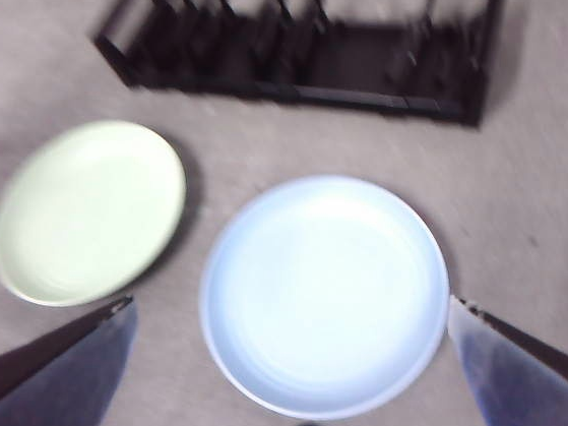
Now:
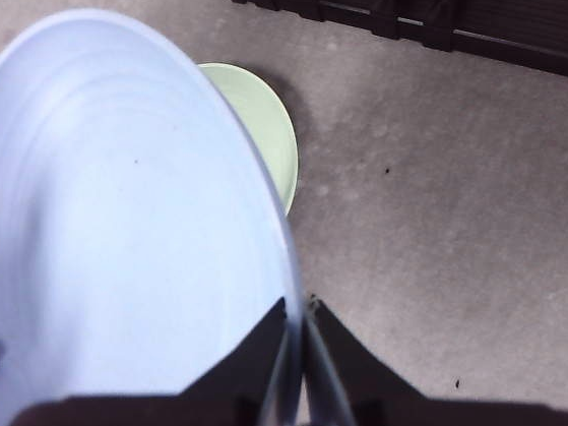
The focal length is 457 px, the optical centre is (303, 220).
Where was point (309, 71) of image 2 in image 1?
[192, 129]
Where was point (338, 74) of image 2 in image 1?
[216, 129]
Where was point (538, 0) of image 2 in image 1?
[351, 73]
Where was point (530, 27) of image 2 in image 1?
[348, 88]
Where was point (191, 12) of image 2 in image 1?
[92, 97]
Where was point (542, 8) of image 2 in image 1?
[354, 77]
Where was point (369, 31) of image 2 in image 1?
[236, 96]
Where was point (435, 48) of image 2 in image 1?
[286, 103]
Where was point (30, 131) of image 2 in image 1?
out of view
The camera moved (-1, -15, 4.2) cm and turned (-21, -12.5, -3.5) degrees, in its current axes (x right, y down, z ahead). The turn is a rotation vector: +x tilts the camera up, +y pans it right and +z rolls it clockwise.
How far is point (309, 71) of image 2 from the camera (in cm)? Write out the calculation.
Match in image 1: (192, 129)
Lens distortion: small
Without the rotation = (192, 129) rotated by (21, 12.5, 3.5) degrees = (298, -68)
Shift in y = -68 − 71 = -139 px
Pixels from centre = -68 − 220 = -288 px
Depth = (focal length × move down − pixels from centre × move ahead) ÷ shift = (457 × (-15) − (-288) × 4.2) ÷ (-139) = (-6855 − (-1209.6)) ÷ (-139) = -5645.4 ÷ (-139) = 40.6 cm
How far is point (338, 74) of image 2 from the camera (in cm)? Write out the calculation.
Match in image 1: (216, 129)
Lens distortion: small
Without the rotation = (216, 129) rotated by (21, 12.5, 3.5) degrees = (324, -68)
Shift in y = -68 − 74 = -142 px
Pixels from centre = -68 − 220 = -288 px
Depth = (focal length × move down − pixels from centre × move ahead) ÷ shift = (457 × (-15) − (-288) × 4.2) ÷ (-142) = (-6855 − (-1209.6)) ÷ (-142) = -5645.4 ÷ (-142) = 39.8 cm
